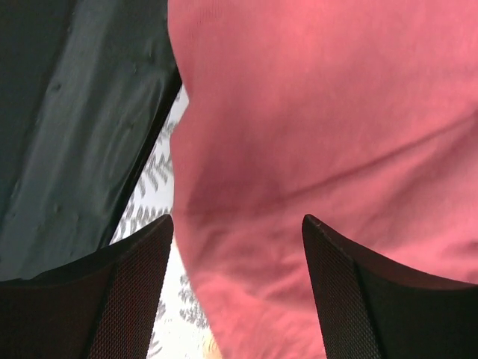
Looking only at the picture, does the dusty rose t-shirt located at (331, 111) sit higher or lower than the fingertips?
Higher

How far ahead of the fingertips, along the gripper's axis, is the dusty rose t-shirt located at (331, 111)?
0.055 meters

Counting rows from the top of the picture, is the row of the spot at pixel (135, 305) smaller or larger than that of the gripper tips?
Larger

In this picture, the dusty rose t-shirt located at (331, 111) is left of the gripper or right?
Right

